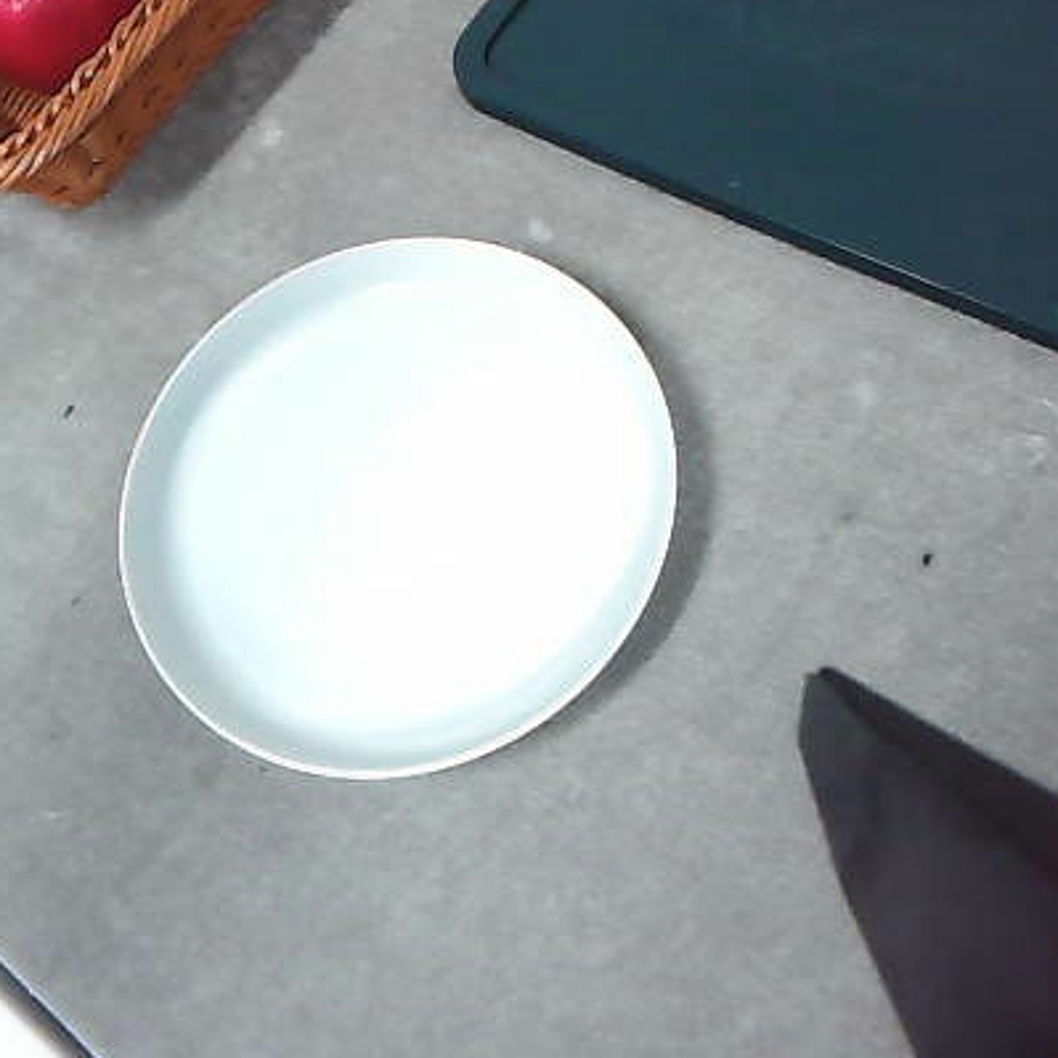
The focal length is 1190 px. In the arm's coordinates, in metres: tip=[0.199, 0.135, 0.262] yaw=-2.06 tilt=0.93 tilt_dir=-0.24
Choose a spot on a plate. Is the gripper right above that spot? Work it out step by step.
Plate: at (396, 502)
Where the gripper would land: (665, 962)
Offset right in the image ≈ -0.071 m
Offset up in the image ≈ 0.139 m
Image right, in the arm's axes = (cos(yaw), sin(yaw)) = (cos(-2.06), sin(-2.06)) = (-0.470, -0.883)
Image up, in the arm's axes = (-sin(yaw), cos(yaw)) = (0.883, -0.470)
Move = offset right × image right + offset up × image up = -0.071 × (-0.470, -0.883) + 0.139 × (0.883, -0.470) = (0.156, -0.003) m
New position = tip + move = (0.199, 0.135) + (0.156, -0.003) = (0.355, 0.132) m
Distance to move = √(0.156² + (-0.003)²) = 0.156 m
Lined up (within 0.02 m)? 0.156 ≥ 0.02, so no
